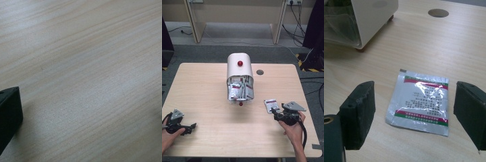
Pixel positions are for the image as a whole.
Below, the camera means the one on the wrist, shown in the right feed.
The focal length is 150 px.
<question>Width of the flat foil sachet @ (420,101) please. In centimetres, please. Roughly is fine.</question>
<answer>7 cm</answer>
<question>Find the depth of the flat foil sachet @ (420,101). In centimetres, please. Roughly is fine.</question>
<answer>17 cm</answer>
